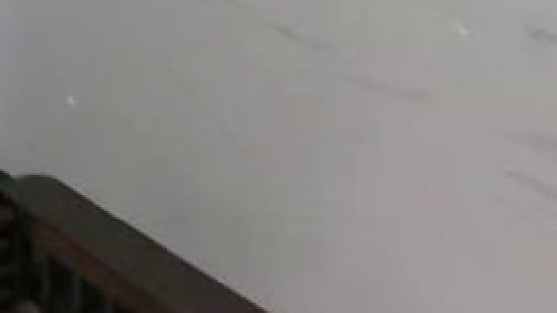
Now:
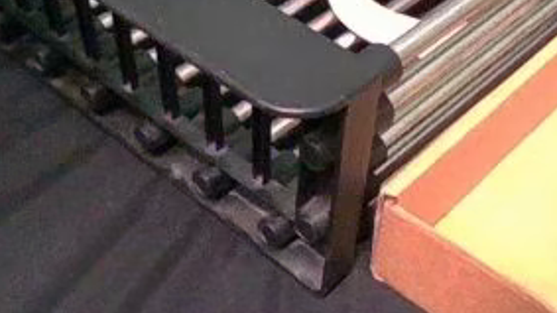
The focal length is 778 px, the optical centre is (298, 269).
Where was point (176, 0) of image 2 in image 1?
out of view
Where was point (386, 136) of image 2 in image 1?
out of view
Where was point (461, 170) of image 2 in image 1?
out of view
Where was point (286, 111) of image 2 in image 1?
out of view
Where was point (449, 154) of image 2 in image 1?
out of view
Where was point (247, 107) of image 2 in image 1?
out of view
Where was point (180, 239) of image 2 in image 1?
out of view
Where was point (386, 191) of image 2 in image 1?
out of view
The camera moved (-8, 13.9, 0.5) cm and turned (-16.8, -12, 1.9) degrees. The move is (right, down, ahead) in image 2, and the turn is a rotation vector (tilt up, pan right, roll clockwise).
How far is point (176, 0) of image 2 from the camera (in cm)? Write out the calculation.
Same point in image 1: out of view, so can't triangulate
Depth: about 20.9 cm
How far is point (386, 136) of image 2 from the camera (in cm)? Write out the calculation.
Same point in image 1: out of view, so can't triangulate
Depth: about 23.7 cm
